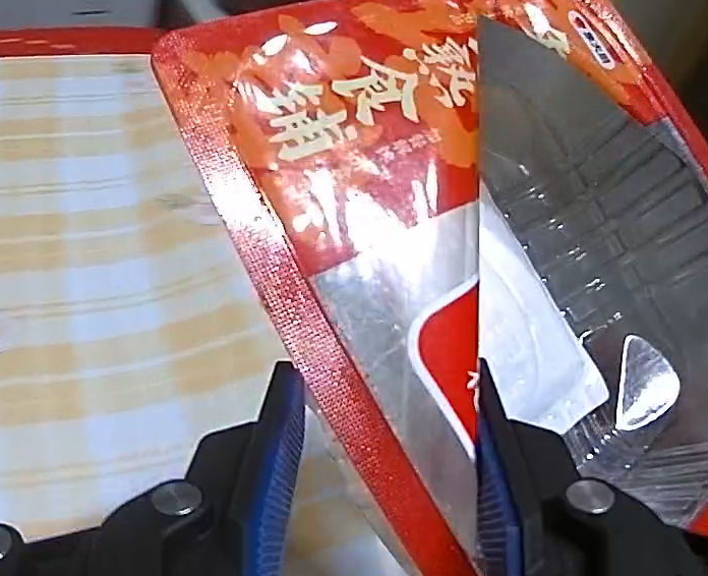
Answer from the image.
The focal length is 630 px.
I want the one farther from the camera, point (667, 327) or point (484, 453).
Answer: point (667, 327)
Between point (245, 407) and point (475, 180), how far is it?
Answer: 9 in
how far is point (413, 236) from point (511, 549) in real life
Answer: 2 in
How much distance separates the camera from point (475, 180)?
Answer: 5 in
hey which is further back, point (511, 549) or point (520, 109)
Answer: point (520, 109)
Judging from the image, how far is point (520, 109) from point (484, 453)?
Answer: 3 in
